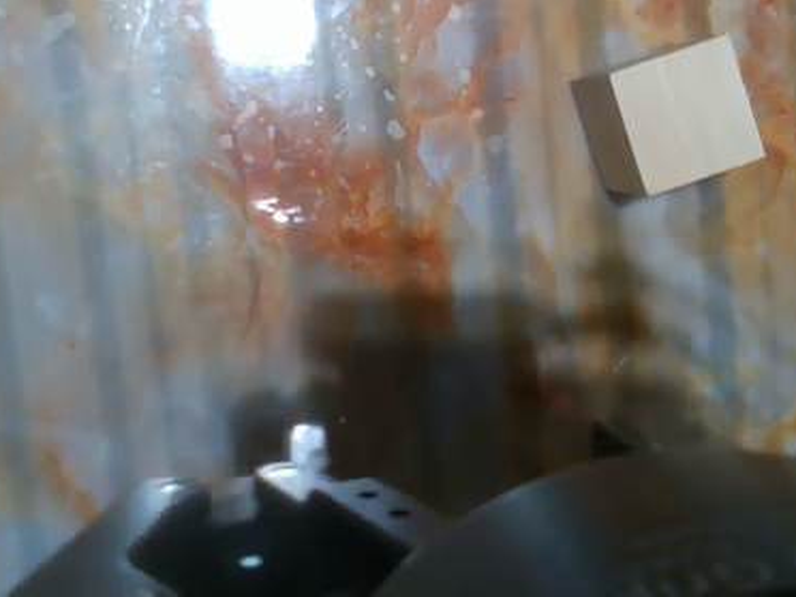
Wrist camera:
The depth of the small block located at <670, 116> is 37 centimetres.
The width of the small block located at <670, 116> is 6 centimetres.
